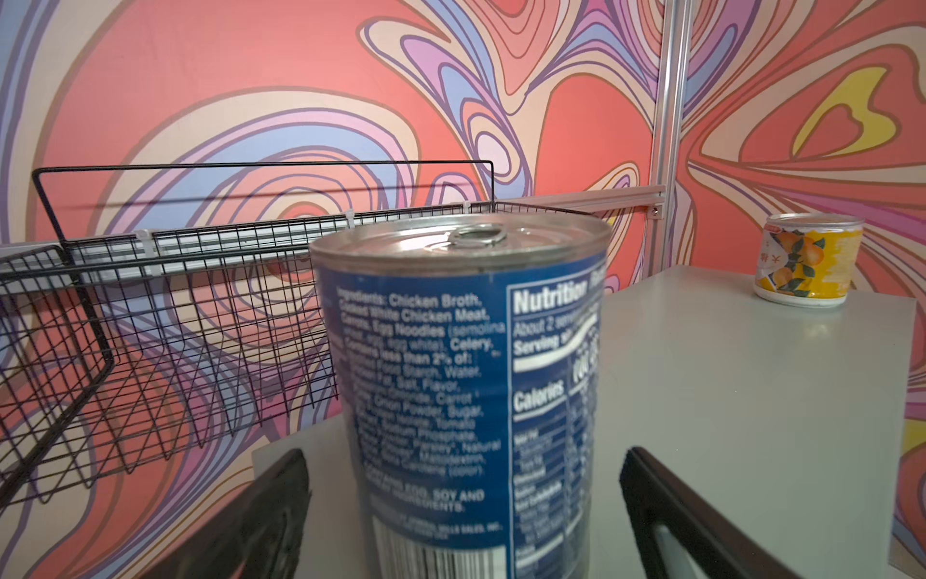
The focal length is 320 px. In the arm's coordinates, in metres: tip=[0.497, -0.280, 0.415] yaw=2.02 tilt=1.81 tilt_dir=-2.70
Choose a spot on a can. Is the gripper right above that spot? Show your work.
Can: pixel (461, 302)
Going straight down, the gripper lands: below the image
Error right in the image ≈ 0.002 m
Error up in the image ≈ -0.021 m, after correcting for the viewing angle (in raw pixels, the point is above the landing spot)
Image right, in the arm's axes = (cos(yaw), sin(yaw)) = (cos(2.02), sin(2.02)) = (-0.434, 0.901)
Image up, in the arm's axes = (-sin(yaw), cos(yaw)) = (-0.901, -0.434)
Move = error right × image right + error up × image up = 0.002 × (-0.434, 0.901) + (-0.021) × (-0.901, -0.434) = (0.018, 0.011) m
New position = tip + move = (0.497, -0.280) + (0.018, 0.011) = (0.515, -0.269) m
Length of the move = √(0.018² + 0.011²) = 0.021 m
Lined up (within 0.02 m)? 0.021 ≥ 0.02, so no
